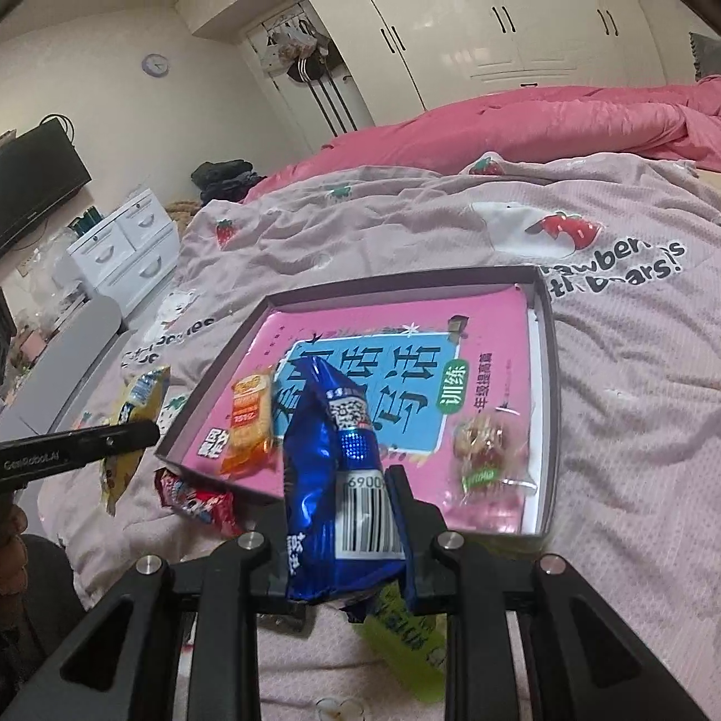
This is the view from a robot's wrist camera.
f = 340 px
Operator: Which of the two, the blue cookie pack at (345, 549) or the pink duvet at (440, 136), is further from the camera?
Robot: The pink duvet.
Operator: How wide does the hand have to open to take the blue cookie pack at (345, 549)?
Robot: 2.7 cm.
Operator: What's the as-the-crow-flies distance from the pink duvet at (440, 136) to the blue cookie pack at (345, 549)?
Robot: 72.5 cm.
